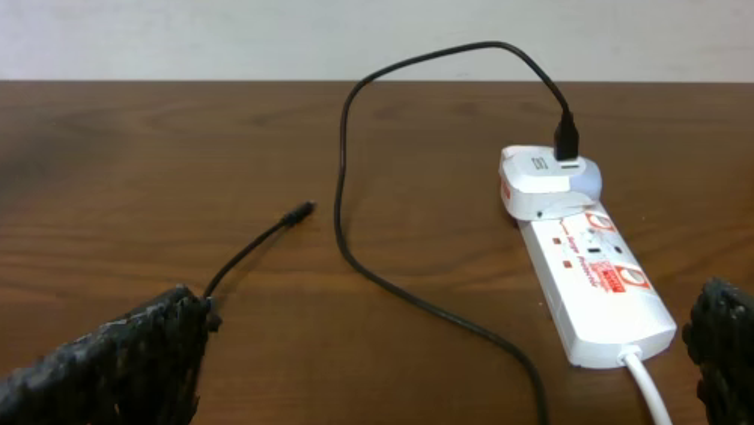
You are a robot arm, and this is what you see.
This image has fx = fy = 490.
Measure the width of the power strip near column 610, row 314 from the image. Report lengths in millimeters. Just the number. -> 62
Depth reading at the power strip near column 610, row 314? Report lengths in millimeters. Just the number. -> 274
